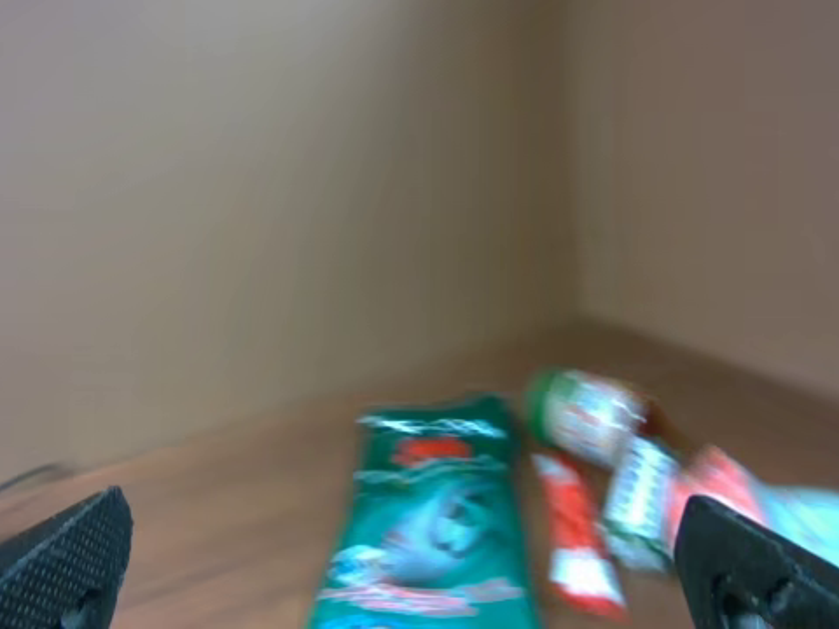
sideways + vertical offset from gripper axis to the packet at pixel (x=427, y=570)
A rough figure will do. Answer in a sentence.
Lining up the fingers on the packet at pixel (x=427, y=570) means moving them 1 cm right and 23 cm down.
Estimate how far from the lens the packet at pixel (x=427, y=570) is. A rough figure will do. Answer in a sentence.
The depth of the packet at pixel (x=427, y=570) is 36 cm.
